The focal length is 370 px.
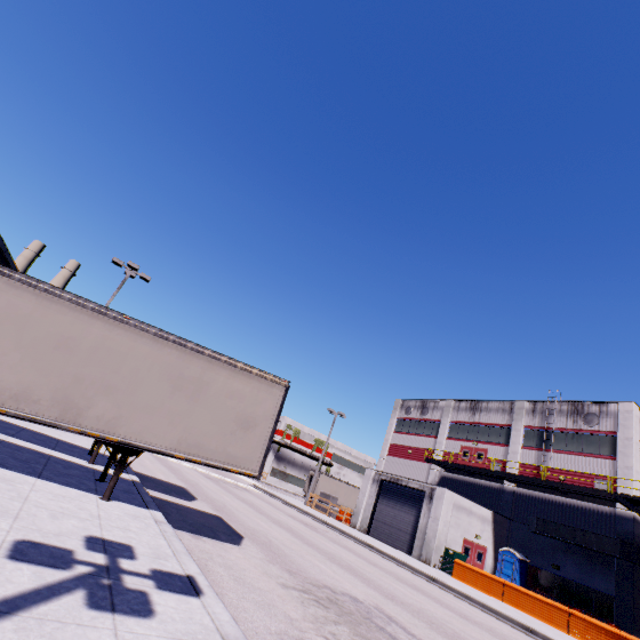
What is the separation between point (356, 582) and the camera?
1168 centimetres

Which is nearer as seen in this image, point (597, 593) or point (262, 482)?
point (597, 593)

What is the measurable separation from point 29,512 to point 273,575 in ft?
18.0

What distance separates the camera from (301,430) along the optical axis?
222 feet

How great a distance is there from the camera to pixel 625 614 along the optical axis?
2094 cm

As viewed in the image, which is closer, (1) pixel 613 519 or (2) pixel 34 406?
(2) pixel 34 406

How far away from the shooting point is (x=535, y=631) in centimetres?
1427

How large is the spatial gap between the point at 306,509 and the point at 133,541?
94.2 feet

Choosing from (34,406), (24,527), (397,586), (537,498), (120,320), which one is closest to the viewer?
(24,527)

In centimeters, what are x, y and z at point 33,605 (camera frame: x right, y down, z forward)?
(-274, 274, 364)

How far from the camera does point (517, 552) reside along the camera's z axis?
25.8m

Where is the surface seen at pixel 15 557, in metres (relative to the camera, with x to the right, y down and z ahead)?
(-3.54, 2.78, 4.43)

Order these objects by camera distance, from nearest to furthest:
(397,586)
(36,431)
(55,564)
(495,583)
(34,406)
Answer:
1. (55,564)
2. (34,406)
3. (397,586)
4. (36,431)
5. (495,583)

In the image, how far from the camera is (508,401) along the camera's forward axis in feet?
112

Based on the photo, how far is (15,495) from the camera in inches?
259

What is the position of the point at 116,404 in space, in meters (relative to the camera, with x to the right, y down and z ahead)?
(-4.79, 2.00, 8.83)

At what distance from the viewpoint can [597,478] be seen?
83.6 ft

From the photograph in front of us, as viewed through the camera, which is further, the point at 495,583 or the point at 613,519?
the point at 613,519

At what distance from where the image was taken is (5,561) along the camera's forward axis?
167 inches

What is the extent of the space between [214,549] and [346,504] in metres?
41.2

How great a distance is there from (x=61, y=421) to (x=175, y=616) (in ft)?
18.5

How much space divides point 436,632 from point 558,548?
22.6 m

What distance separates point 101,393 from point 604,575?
3073 centimetres
